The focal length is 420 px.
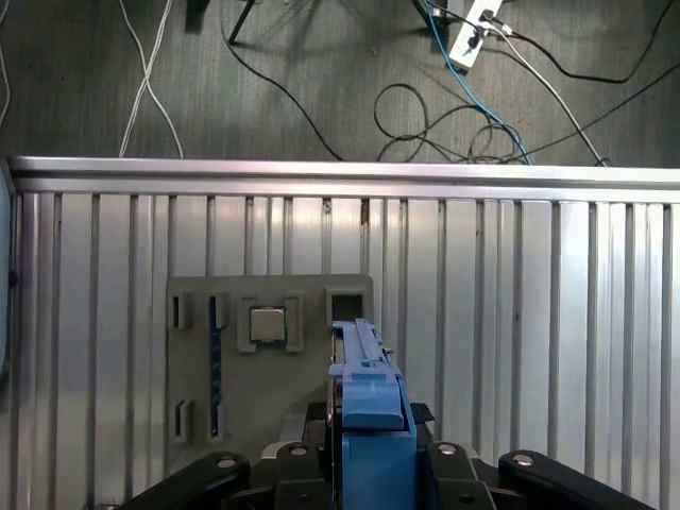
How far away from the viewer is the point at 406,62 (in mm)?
1281

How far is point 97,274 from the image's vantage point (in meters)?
0.44

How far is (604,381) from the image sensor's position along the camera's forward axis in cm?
43.9

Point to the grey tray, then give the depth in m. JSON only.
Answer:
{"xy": [266, 409], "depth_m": 0.424}

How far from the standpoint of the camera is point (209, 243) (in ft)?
1.44

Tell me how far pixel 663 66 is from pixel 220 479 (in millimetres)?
1727

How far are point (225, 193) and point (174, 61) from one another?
1.07 m

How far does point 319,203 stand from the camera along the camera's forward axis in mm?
437

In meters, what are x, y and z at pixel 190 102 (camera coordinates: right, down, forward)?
(-0.446, -0.478, 1.275)

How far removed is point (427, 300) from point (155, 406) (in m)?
0.30

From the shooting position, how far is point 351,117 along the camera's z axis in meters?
1.28

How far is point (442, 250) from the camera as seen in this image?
44.1cm

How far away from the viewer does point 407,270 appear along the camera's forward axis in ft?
1.44

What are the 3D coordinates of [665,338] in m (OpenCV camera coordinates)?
(0.347, 0.083, 0.440)

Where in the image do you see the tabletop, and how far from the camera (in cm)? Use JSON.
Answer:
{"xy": [532, 319], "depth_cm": 43.8}

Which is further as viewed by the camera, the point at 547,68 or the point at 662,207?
the point at 547,68

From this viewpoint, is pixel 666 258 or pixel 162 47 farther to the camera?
pixel 162 47

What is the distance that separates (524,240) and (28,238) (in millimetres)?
516
